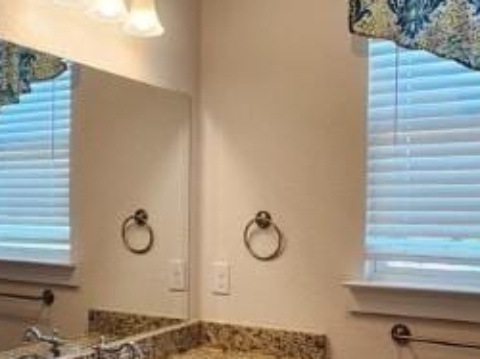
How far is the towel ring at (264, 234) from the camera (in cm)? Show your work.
Endpoints: (264, 210), (264, 263)
True span: about 20.4 cm
Span in pixels = 263 - 210 = 53 px
Focal length: about 590 px
Depth = focal length * true span / span in pixels = 590 * 20.4 / 53 = 227.1 cm
